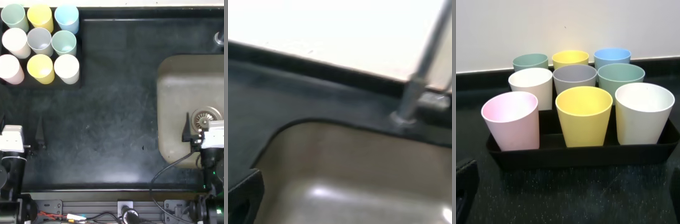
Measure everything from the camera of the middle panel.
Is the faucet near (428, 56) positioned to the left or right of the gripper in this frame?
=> The answer is right.
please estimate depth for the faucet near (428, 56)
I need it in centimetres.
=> About 35.2cm.
